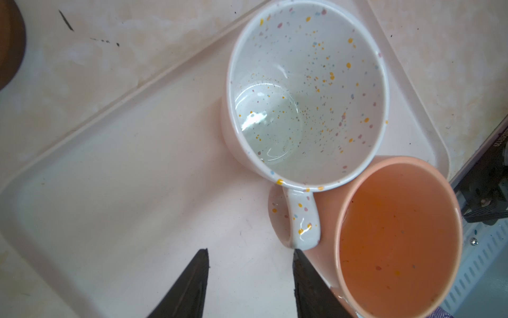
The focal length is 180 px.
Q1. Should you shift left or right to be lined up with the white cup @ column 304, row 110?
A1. right

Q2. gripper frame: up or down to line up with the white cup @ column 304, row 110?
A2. up

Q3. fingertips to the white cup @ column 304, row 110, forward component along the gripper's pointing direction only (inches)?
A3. 4.4

